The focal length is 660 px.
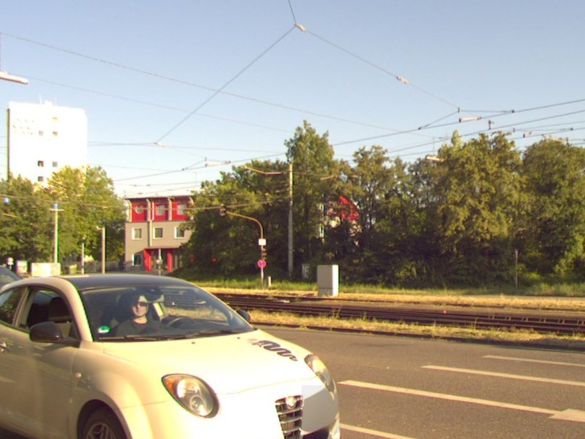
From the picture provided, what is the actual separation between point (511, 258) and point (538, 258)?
3.98 metres

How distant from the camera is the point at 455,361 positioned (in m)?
10.3

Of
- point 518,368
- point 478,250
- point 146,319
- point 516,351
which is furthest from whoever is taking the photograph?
point 478,250

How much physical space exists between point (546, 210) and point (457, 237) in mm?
6375

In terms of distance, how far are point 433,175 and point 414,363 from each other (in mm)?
47564

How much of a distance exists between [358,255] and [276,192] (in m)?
10.4

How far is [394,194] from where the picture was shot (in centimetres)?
6265

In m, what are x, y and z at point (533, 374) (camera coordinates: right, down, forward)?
(3.37, 2.09, 8.84)

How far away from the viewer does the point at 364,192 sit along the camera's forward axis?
2123 inches

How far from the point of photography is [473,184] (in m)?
46.1

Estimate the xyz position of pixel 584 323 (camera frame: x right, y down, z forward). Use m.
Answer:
(8.45, 2.92, 18.24)

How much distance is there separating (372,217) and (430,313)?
33696 mm

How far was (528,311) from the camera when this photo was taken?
23.4 meters

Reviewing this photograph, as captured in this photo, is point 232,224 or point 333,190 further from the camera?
point 232,224

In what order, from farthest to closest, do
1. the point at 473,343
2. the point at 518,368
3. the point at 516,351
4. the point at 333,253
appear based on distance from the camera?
1. the point at 333,253
2. the point at 473,343
3. the point at 516,351
4. the point at 518,368

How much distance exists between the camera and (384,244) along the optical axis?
169ft

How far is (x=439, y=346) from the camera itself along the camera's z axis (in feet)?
41.4

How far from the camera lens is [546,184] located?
4747 centimetres

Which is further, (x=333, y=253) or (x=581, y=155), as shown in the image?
(x=333, y=253)

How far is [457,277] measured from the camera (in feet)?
154

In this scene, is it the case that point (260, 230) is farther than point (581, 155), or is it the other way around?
point (260, 230)

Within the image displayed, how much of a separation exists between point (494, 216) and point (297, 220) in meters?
25.0

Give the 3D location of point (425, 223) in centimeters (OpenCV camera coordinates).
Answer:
(1034, 27, 5035)
